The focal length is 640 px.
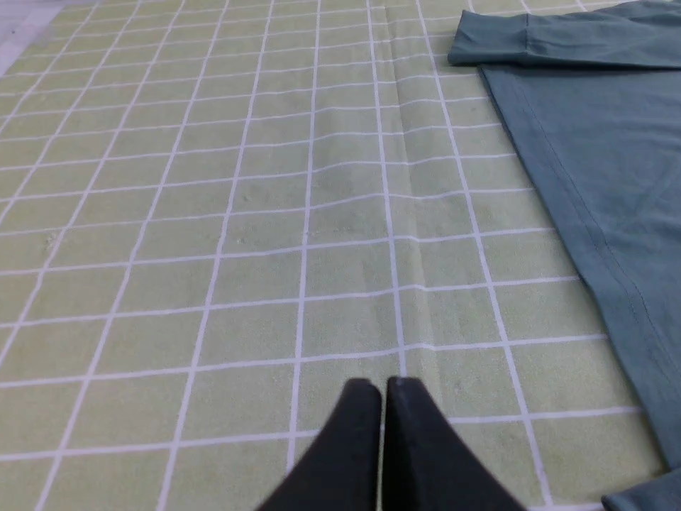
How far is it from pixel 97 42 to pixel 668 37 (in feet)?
1.595

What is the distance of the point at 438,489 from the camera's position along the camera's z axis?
0.077 meters

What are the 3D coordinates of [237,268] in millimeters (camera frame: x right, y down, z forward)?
(-54, 7, 338)

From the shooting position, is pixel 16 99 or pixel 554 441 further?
pixel 16 99

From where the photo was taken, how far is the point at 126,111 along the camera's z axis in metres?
0.492

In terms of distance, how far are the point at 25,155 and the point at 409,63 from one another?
288mm

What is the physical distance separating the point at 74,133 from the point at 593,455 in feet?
1.326

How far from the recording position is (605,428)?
24.3 cm

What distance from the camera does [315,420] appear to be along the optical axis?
261 mm

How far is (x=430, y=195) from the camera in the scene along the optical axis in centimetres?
36.9

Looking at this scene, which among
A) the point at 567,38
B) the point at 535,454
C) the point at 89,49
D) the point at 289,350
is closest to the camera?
the point at 535,454

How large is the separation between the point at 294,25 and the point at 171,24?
0.123 m

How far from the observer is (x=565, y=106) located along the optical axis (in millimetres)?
423

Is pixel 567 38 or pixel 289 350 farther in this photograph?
pixel 567 38

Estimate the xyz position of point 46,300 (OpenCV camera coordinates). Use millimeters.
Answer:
(-149, 23, 335)

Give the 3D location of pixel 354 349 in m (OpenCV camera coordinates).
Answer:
(0.006, 0.042, 0.286)

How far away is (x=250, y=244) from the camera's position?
1.157ft

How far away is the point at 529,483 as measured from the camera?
0.229m

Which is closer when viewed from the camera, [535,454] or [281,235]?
[535,454]

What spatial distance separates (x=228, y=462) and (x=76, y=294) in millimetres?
139

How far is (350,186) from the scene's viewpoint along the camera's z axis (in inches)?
15.17

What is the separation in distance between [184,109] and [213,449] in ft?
0.993

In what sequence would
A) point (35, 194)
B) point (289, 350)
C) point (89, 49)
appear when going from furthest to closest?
point (89, 49), point (35, 194), point (289, 350)
